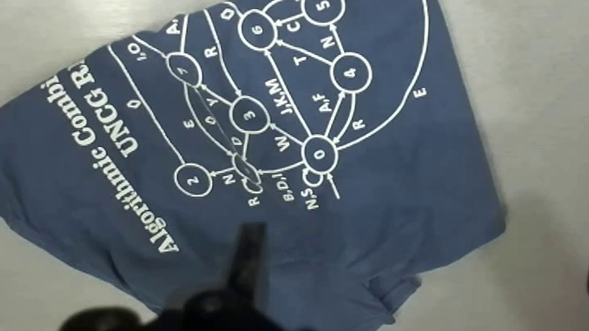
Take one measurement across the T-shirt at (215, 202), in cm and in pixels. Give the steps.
Real size: about 31.9 cm
Opposite edges: (73, 266), (465, 90)
Size in the image = sqrt((465 - 73)^2 + (266 - 90)^2) = 430 px
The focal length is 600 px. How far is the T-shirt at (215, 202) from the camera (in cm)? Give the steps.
Depth = focal length * real size / size in the image = 600 * 31.9 / 430 = 44.5 cm
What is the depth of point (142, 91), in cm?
41.3
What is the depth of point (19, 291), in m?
0.497
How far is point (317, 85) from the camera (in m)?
0.407
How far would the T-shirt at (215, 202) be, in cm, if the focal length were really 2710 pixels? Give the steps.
Depth = focal length * real size / size in the image = 2710 * 31.9 / 430 = 201.0 cm
